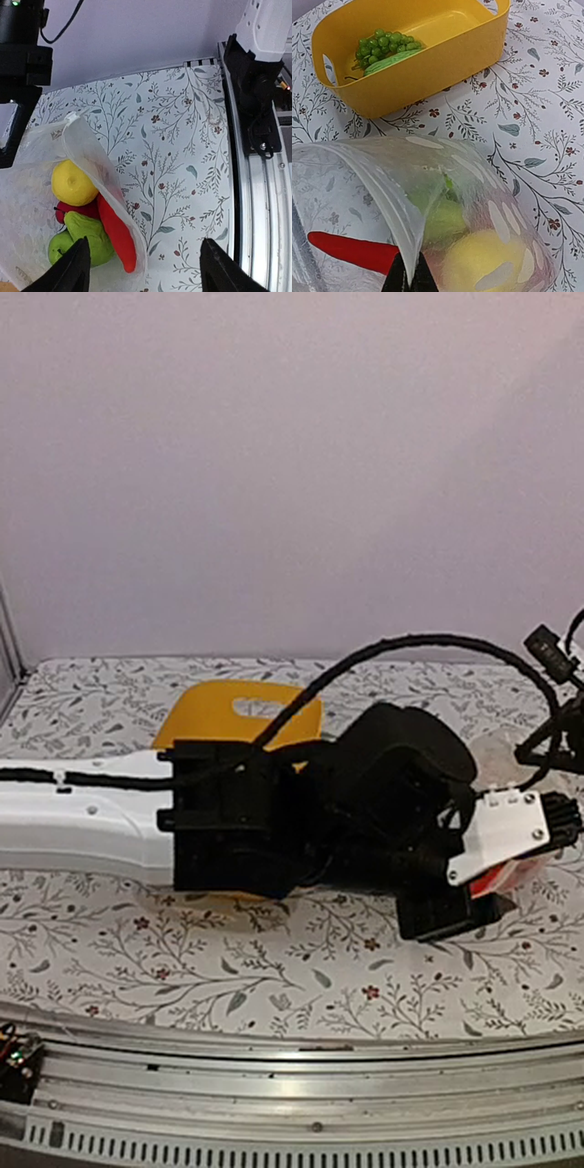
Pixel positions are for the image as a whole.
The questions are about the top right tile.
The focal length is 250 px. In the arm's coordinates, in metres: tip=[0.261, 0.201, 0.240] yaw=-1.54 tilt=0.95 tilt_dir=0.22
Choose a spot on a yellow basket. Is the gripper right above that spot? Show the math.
Yellow basket: at (464, 38)
Spot straight below the gripper: (456, 254)
Error right in the image ≈ 0.048 m
Error up in the image ≈ 0.254 m
Image right, in the arm's axes = (cos(yaw), sin(yaw)) = (cos(-1.54), sin(-1.54)) = (0.031, -1.000)
Image up, in the arm's axes = (-sin(yaw), cos(yaw)) = (1.000, 0.031)
Move = error right × image right + error up × image up = 0.048 × (0.031, -1.000) + 0.254 × (1.000, 0.031) = (0.255, -0.040) m
Target = tip + move = (0.261, 0.201) + (0.255, -0.040) = (0.516, 0.161) m
Distance to move = √(0.255² + (-0.040)²) = 0.258 m
Lined up (within 0.02 m)? 0.258 ≥ 0.02, so no
